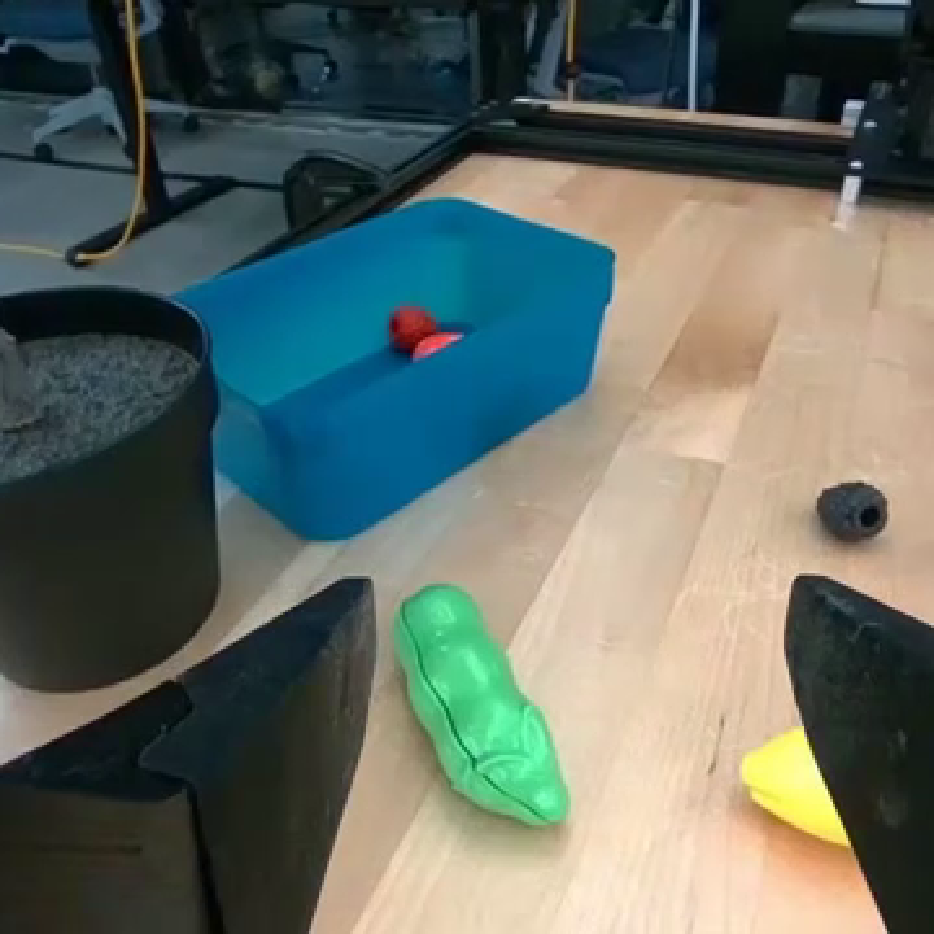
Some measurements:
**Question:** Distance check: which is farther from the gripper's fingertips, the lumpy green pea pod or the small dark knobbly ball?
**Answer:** the small dark knobbly ball

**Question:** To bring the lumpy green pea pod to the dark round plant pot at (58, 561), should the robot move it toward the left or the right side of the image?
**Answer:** left

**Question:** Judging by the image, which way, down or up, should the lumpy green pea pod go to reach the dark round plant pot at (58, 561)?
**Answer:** up

